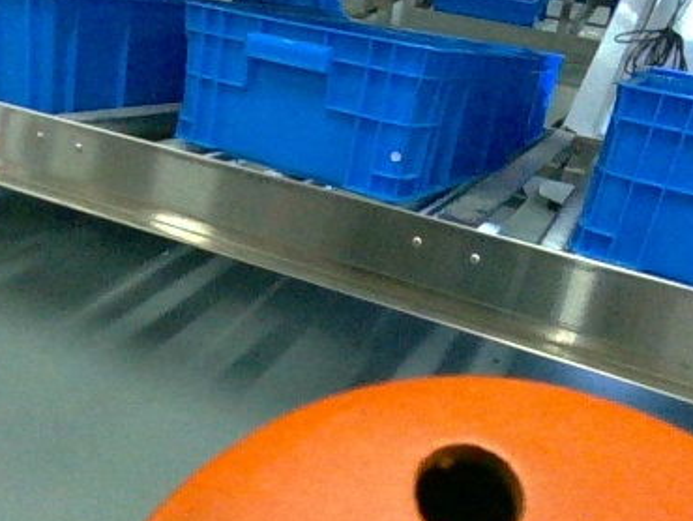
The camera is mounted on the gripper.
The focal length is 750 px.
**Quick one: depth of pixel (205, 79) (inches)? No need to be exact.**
35 in

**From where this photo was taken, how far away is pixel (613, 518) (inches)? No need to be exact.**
3 in

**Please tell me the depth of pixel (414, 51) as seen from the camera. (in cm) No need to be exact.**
77 cm

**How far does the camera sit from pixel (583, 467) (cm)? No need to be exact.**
8 cm

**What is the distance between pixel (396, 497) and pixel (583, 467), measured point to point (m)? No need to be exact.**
0.02 m

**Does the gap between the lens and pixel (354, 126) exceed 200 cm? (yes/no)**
no

